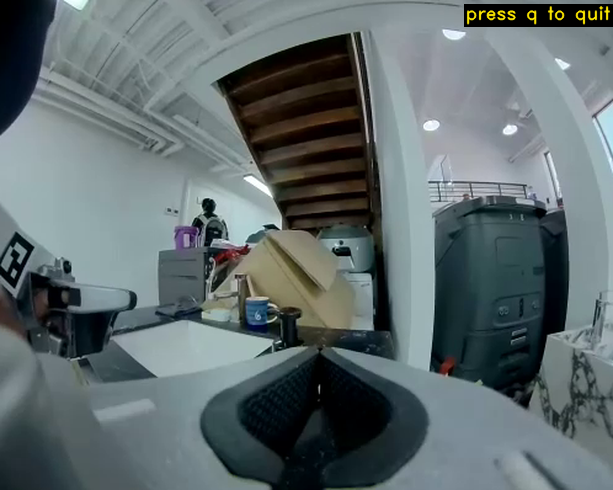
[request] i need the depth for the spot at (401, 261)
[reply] 85 centimetres
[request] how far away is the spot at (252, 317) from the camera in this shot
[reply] 53 centimetres
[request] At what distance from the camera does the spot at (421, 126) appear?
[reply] 453 centimetres
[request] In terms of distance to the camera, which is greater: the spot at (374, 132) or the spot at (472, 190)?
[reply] the spot at (472, 190)
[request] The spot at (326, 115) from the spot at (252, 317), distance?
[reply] 181 centimetres
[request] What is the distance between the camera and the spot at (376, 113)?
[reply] 153 centimetres
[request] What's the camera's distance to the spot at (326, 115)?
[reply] 157 centimetres
